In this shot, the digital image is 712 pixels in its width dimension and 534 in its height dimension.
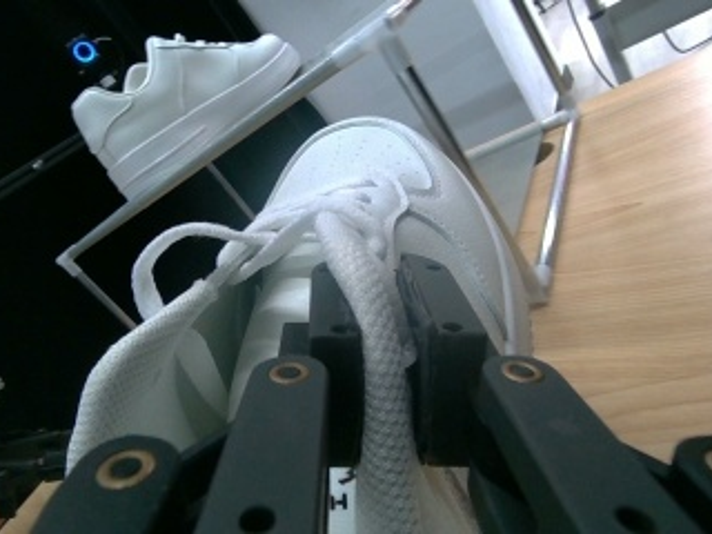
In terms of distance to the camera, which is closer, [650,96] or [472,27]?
[650,96]

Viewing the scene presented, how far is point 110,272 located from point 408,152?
1353 millimetres

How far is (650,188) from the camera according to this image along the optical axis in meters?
0.33

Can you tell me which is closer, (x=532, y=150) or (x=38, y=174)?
(x=532, y=150)

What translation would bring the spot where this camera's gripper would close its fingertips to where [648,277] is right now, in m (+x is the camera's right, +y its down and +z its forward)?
(0.158, -0.003, 0.162)

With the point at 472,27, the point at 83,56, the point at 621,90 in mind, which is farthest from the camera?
the point at 472,27

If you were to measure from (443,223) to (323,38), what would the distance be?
182.8 cm

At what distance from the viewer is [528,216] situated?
0.39m

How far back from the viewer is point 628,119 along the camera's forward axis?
417 mm

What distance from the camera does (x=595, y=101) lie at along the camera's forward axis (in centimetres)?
48.0

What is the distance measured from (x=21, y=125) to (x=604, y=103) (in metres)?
1.40

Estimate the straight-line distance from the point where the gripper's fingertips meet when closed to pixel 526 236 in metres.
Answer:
0.29

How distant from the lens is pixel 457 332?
0.257ft

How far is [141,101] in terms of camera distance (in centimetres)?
39.6

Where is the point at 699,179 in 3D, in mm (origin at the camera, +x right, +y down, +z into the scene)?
(216, -55, 312)

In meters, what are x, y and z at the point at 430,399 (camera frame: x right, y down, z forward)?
(0.012, 0.022, 0.080)

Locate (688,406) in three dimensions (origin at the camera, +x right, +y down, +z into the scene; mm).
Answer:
(139, 58, 208)

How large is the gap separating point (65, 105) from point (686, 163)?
1.52 meters

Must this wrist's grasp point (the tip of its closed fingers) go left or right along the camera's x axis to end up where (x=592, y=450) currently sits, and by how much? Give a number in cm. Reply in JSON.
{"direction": "right", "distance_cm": 2.4}

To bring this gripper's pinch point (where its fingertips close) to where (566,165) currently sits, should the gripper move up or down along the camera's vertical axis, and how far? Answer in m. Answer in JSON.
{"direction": "up", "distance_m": 0.092}

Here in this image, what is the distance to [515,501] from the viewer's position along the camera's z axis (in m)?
0.07

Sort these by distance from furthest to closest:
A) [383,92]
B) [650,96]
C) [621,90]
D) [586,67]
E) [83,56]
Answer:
[586,67], [383,92], [83,56], [621,90], [650,96]

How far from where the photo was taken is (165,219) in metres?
1.49

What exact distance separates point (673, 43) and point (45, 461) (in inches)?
91.29

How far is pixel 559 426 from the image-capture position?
0.06 meters

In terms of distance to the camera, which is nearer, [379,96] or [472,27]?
[472,27]

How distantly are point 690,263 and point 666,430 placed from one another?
105 millimetres
